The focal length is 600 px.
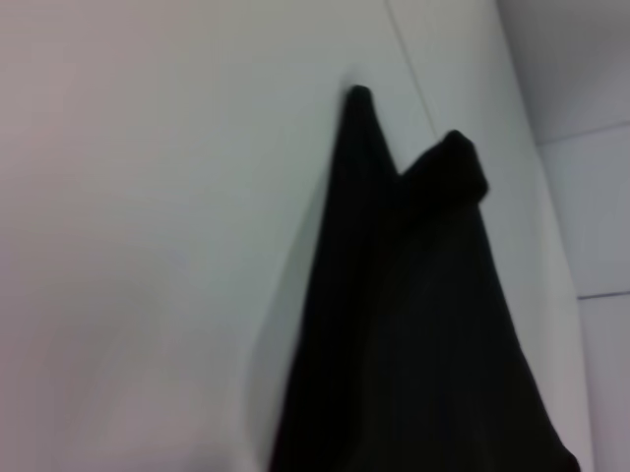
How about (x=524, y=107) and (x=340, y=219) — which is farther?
(x=524, y=107)

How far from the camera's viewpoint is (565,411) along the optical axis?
85.8 cm

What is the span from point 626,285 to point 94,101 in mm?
1288

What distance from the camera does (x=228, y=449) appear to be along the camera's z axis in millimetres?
184

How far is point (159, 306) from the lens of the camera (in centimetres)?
16.8

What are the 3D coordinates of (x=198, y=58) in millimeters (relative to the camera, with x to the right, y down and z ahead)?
(-37, -62, 204)

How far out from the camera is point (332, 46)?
12.42 inches

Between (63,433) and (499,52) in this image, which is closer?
(63,433)

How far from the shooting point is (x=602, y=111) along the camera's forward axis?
1010 mm

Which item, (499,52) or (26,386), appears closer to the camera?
(26,386)

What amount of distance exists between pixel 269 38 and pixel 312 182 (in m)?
0.063

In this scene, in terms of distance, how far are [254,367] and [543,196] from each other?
0.974 meters

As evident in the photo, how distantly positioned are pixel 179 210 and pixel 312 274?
0.270 feet

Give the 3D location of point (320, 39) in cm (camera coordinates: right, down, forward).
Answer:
(0.6, -10.0, 30.2)

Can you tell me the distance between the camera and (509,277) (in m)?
0.655

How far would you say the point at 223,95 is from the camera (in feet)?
0.705

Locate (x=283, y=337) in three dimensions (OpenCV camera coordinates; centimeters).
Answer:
(-0.9, 3.6, 22.1)

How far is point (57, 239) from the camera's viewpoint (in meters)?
0.142

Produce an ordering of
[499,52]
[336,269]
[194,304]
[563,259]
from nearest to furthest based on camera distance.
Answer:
[194,304] → [336,269] → [499,52] → [563,259]

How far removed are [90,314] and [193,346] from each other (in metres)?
0.039

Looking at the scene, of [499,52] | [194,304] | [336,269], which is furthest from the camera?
[499,52]

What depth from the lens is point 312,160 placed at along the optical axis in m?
0.269
